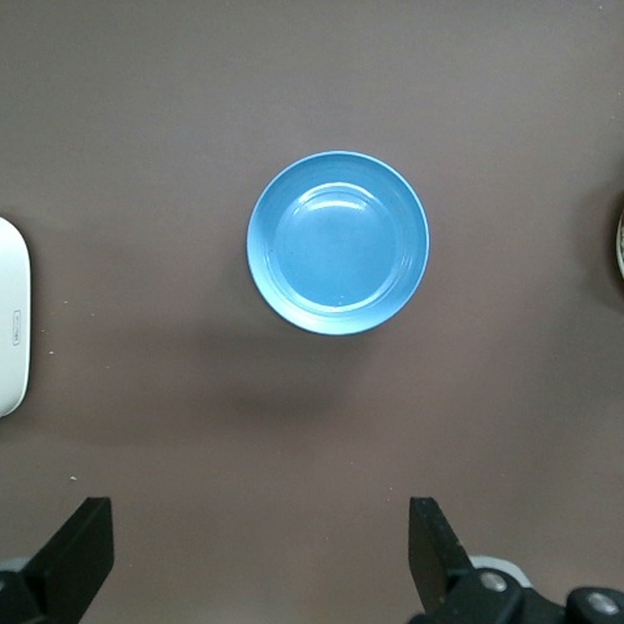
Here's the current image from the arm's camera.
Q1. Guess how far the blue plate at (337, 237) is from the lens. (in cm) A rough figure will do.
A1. 57 cm.

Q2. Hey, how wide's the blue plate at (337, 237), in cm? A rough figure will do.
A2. 20 cm.

